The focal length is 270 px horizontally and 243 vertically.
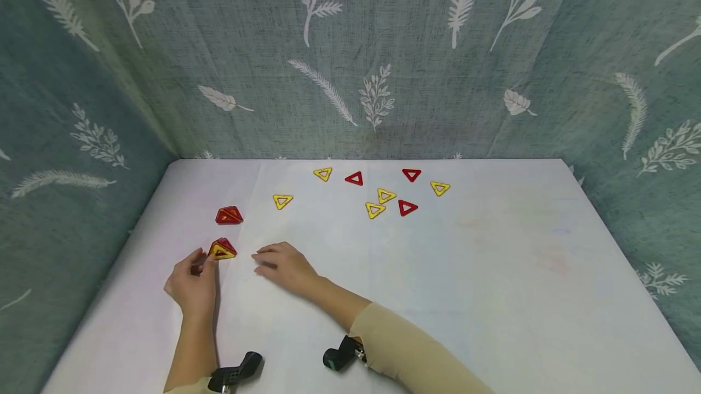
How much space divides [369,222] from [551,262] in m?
0.356

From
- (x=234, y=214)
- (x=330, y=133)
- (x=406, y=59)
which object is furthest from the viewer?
(x=330, y=133)

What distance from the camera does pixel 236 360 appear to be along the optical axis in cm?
41.9

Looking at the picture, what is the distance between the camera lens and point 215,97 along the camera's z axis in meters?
0.552

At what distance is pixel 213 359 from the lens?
403 mm

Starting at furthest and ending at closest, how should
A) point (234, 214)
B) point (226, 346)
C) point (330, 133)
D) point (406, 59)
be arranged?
1. point (330, 133)
2. point (234, 214)
3. point (406, 59)
4. point (226, 346)

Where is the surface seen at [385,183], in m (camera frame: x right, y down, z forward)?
(0.061, -0.036, 0.628)

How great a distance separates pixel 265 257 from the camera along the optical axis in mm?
487

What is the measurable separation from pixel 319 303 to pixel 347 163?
366 mm

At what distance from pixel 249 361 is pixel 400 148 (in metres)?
0.545

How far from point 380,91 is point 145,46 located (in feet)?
1.413

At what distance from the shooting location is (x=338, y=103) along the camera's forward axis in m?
0.562

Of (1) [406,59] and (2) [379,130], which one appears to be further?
(2) [379,130]

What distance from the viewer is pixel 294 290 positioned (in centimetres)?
46.0

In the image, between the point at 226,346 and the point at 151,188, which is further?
the point at 151,188

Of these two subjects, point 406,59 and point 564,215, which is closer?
point 406,59

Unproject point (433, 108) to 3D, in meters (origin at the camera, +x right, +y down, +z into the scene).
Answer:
(0.159, -0.211, 0.571)

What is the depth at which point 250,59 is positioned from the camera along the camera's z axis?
0.501 m

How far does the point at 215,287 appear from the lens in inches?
18.26

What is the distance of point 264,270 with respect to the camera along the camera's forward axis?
1.570 feet

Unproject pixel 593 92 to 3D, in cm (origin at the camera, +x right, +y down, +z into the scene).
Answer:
(47.3, -23.5, 53.6)

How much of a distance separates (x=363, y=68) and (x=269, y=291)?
19.12 inches

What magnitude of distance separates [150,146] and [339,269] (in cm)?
52.7
